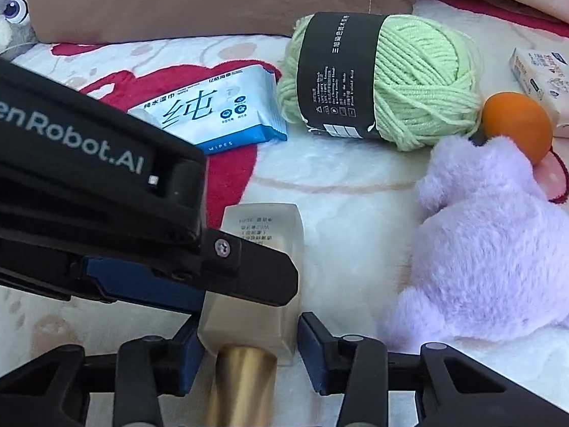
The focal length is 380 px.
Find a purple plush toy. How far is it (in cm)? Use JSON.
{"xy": [499, 268], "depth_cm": 11.0}
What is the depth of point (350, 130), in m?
0.198
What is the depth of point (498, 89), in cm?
20.5
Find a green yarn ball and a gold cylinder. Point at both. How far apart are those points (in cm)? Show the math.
Green yarn ball: pixel (425, 66), depth ≈ 15.3 cm
Gold cylinder: pixel (242, 391), depth ≈ 11.5 cm
Gap across the image ≈ 15.7 cm
Depth gap = 15.3 − 11.5 = 3.8 cm
Straight-line distance = √(gap across the image² + depth gap²) = √(15.7² + 3.8²) = 16.2 cm
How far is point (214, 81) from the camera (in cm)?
26.6
